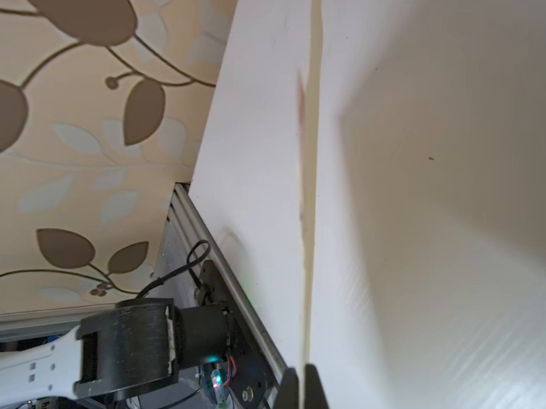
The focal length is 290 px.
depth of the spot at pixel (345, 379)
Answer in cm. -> 22.7 cm
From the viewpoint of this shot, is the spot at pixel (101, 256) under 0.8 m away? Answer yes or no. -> Yes
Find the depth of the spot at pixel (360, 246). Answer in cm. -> 22.6 cm
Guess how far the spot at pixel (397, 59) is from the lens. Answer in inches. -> 8.5 in
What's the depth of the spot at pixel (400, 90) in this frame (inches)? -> 8.3 in
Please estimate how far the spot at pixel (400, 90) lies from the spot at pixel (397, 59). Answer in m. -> 0.023 m
